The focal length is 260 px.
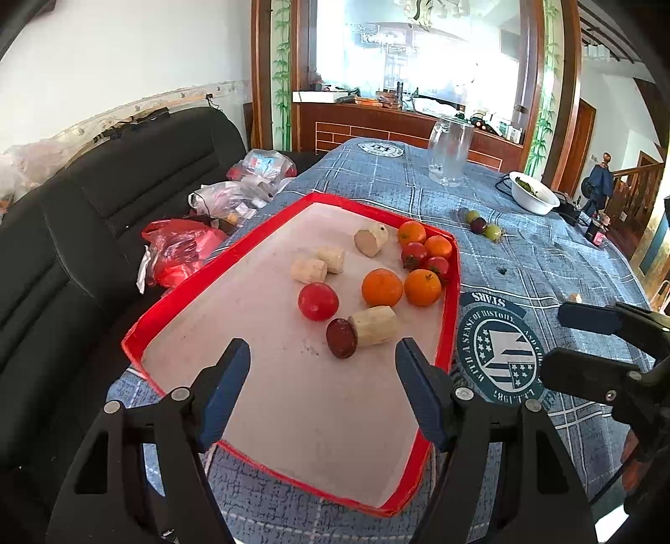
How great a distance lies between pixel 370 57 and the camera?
3.425 feet

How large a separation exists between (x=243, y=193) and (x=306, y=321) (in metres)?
0.722

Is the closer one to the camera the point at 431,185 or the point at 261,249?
the point at 261,249

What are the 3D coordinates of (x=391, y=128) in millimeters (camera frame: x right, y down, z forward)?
(334, -704, 1068)

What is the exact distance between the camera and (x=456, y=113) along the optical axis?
1062 millimetres

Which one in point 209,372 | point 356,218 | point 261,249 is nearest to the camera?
point 209,372

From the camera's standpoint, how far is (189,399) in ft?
0.222

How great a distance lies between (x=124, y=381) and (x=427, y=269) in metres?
0.301

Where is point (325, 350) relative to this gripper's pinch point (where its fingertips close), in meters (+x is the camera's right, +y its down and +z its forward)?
(0.002, 0.023, 0.059)

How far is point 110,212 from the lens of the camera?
0.599m

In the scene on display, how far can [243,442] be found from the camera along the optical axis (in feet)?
0.430

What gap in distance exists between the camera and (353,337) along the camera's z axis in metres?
0.180

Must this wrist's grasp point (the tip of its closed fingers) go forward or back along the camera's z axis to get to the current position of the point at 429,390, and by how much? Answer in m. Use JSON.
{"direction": "back", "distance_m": 0.054}

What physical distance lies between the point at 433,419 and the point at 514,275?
313 millimetres

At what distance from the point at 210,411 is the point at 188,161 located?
1091mm

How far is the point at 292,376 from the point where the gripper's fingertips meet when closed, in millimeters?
59

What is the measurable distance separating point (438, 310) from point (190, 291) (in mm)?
223

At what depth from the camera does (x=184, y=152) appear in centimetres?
86.8

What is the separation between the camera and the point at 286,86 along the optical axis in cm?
122.6

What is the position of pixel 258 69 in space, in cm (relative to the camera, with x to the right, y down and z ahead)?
(-36.2, -116.7, 109.4)

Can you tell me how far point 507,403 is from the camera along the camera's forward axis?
0.514 ft

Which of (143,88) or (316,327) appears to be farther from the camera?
(143,88)

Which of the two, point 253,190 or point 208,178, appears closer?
point 253,190

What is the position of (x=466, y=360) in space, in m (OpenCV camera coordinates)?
(0.125, 0.075, 0.189)

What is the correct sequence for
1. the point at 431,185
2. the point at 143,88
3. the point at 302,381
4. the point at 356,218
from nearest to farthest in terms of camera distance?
the point at 302,381 → the point at 356,218 → the point at 431,185 → the point at 143,88

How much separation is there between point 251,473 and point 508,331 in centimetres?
26.4

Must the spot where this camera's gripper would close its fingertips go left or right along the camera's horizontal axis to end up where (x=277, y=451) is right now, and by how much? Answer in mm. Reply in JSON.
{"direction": "left", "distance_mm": 28}
